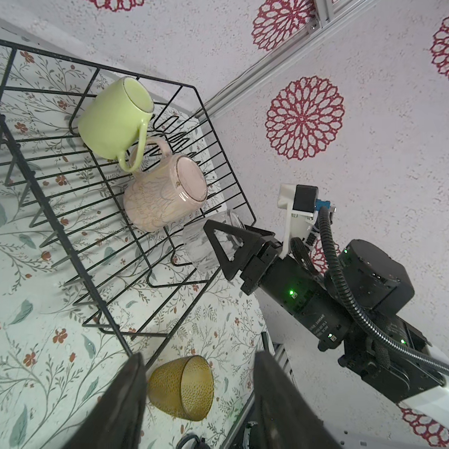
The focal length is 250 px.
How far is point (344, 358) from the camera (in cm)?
29.2
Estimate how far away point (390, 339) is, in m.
0.264
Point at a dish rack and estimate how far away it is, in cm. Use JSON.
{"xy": [58, 191], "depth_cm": 36.5}
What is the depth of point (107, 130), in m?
0.376
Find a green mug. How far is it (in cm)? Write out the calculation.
Position in the image: (113, 122)
Opposite edges: (101, 156), (143, 86)
Span in pixels = √((143 - 101)² + (156 - 86)²) = 82 px
Real span ≈ 12.1 cm
Distance = focal length · real span / span in pixels = 250 · 12.1 / 82 = 36.9 cm
